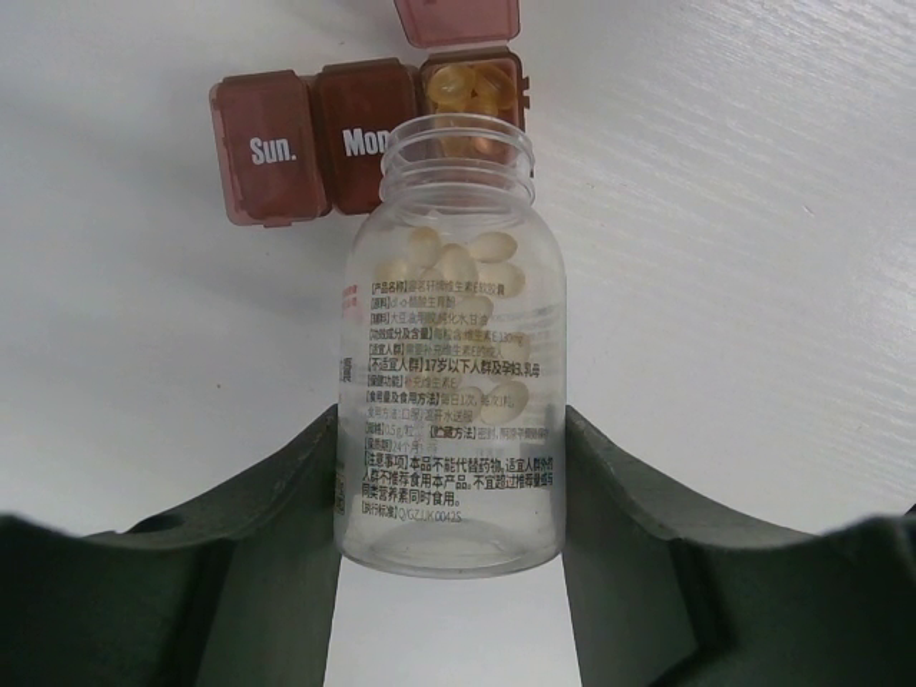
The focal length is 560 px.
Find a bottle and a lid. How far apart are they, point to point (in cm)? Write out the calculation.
Bottle: at (452, 458), depth ~ 10.3 cm
Lid: at (434, 22), depth ~ 13.0 cm
Difference in the image plane ~ 9.7 cm
Depth difference = 13.0 - 10.3 = 2.7 cm
Straight-line distance = sqrt(difference in the image plane**2 + depth difference**2) = sqrt(9.7**2 + 2.7**2) = 10.1 cm
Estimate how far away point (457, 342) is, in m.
0.106
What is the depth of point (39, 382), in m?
0.230
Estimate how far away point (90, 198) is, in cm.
19.2
